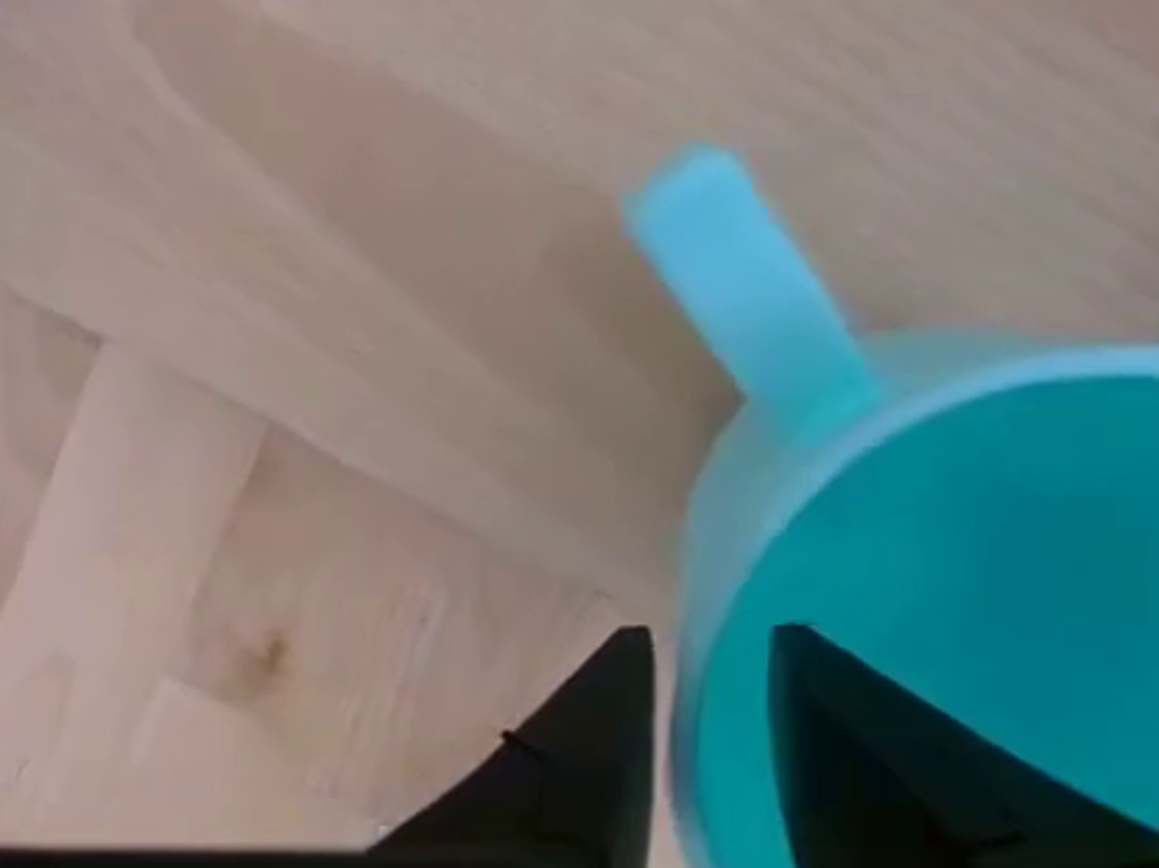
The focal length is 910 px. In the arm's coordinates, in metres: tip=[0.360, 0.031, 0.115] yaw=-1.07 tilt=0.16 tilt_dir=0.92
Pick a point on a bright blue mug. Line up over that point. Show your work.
Bright blue mug: at (1140, 554)
Where the gripper would land: (697, 519)
Gap right in the image ≈ 0.063 m
Gap up in the image ≈ 0.007 m, after correcting for the viewing angle (in raw pixels, the point is below the landing spot)
Image right, in the arm's axes = (cos(yaw), sin(yaw)) = (cos(-1.07), sin(-1.07)) = (0.480, -0.877)
Image up, in the arm's axes = (-sin(yaw), cos(yaw)) = (0.877, 0.480)
Move = gap right * image right + gap up * image up = 0.063 * (0.480, -0.877) + 0.007 * (0.877, 0.480) = (0.036, -0.052) m
Goal = tip + move = (0.360, 0.031) + (0.036, -0.052) = (0.396, -0.021) m
Distance to move = sqrt(0.036^2 + (-0.052)^2) = 0.063 m
Lined up before moving (within 0.02 m)? 0.063 >= 0.02, so no
